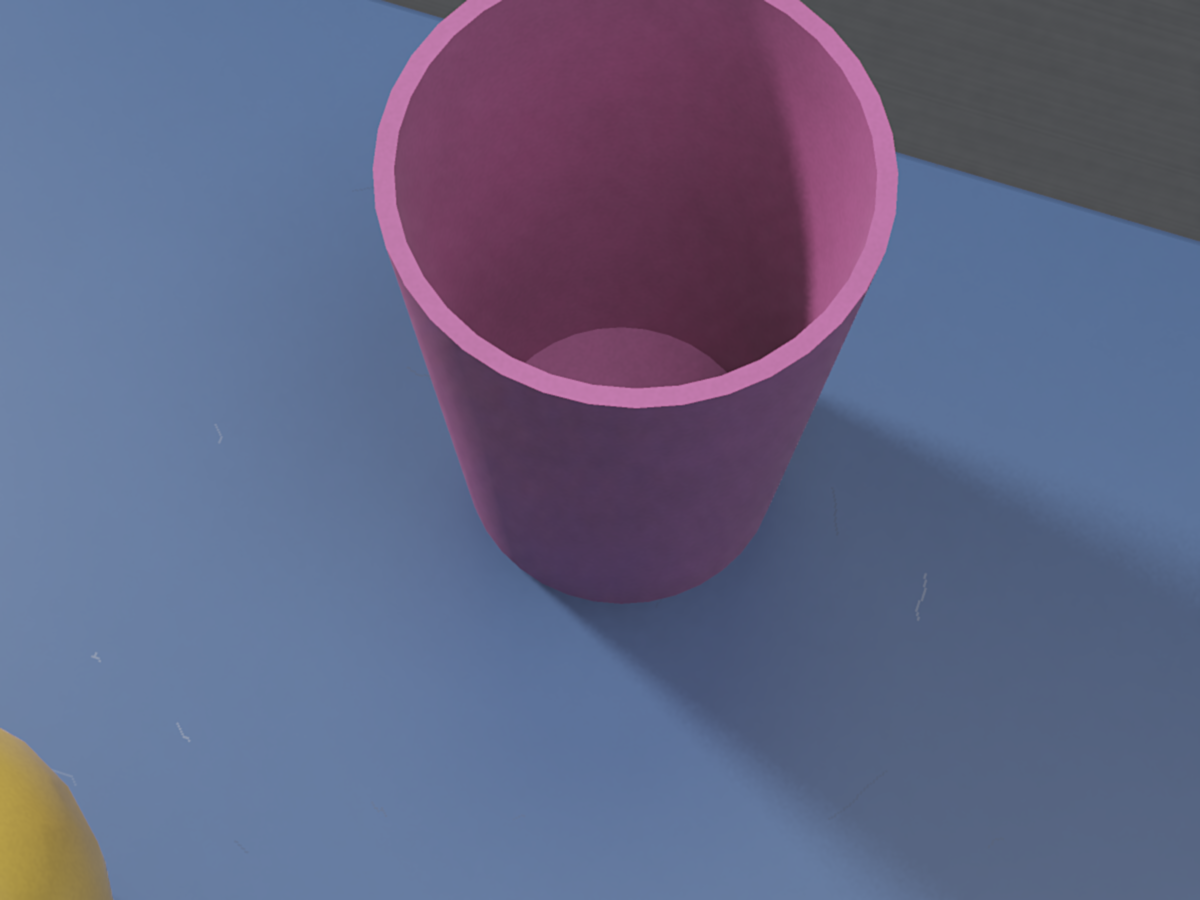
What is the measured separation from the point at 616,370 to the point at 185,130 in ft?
0.302

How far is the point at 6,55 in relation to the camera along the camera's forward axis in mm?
613

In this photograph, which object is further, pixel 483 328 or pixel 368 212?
pixel 368 212

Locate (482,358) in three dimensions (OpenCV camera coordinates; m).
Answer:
(-0.017, -0.013, 0.476)

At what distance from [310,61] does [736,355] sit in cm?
10.0

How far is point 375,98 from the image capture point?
610mm

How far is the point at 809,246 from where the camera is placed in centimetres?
53.1

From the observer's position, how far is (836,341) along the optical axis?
19.27 inches

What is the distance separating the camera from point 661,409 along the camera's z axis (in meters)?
0.474

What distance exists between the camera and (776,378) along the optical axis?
47.8 cm

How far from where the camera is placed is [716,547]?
0.553m

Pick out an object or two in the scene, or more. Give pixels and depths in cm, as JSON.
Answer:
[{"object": "cup", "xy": [631, 266], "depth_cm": 57.1}]

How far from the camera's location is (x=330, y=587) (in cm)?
57.0

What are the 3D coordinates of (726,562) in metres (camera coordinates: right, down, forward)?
(0.021, 0.019, 0.569)

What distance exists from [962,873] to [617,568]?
7.5 centimetres

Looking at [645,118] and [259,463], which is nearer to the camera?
[645,118]

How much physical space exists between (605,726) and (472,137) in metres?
0.104

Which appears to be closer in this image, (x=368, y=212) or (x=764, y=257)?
(x=764, y=257)
